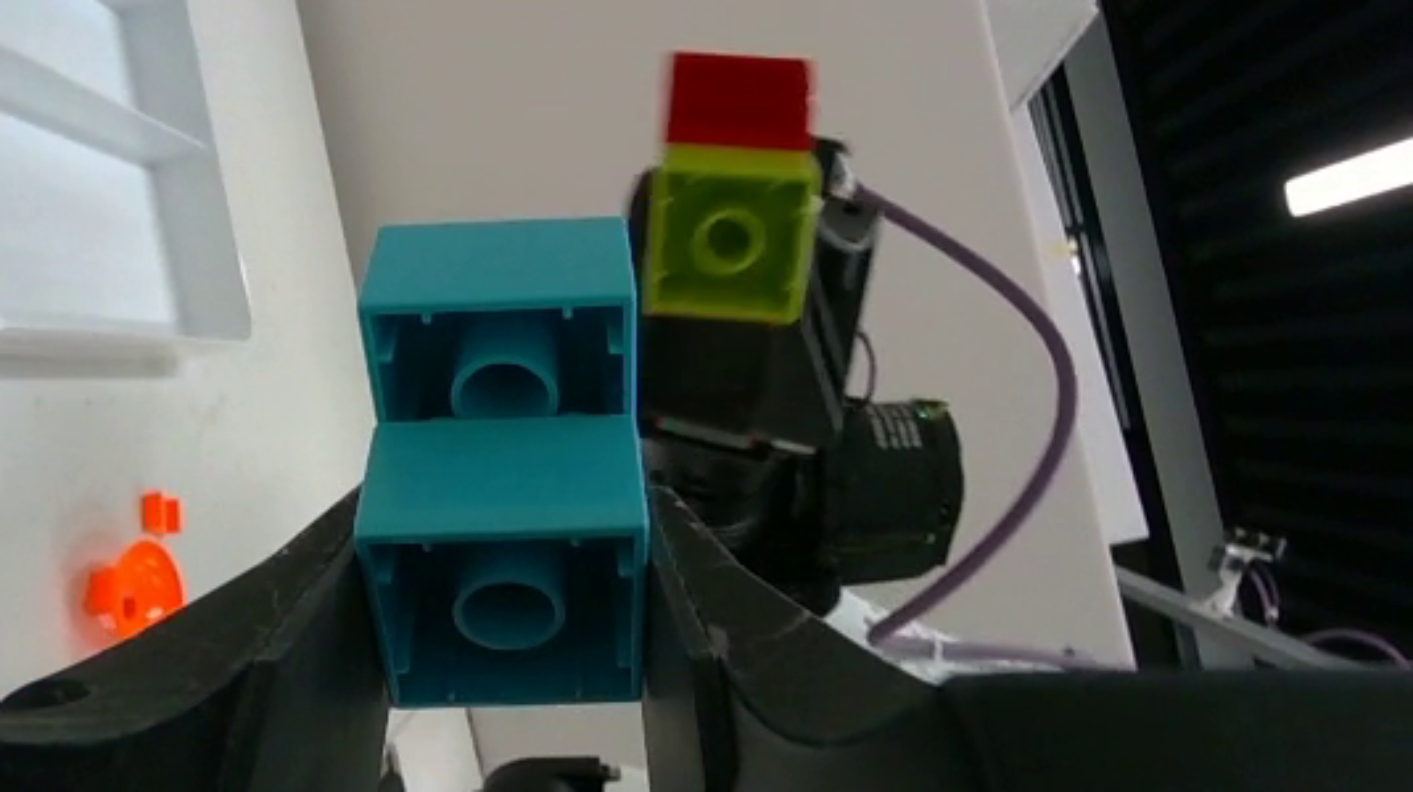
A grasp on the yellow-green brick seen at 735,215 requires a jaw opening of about 3 cm.
